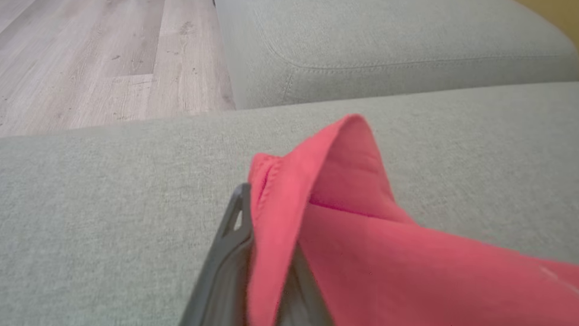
depth to the spot at 6,214: 15.5cm
the spot at 53,286 camera distance: 12.7cm
distance between the spot at 226,8 and the spot at 6,214: 71.5cm
viewer distance to the spot at 226,8: 72.8cm
the spot at 348,91 range from camera: 40.0cm
depth reading for the spot at 79,168: 18.9cm
distance from camera to the spot at 256,96: 44.0cm
viewer distance to the spot at 82,89: 86.8cm
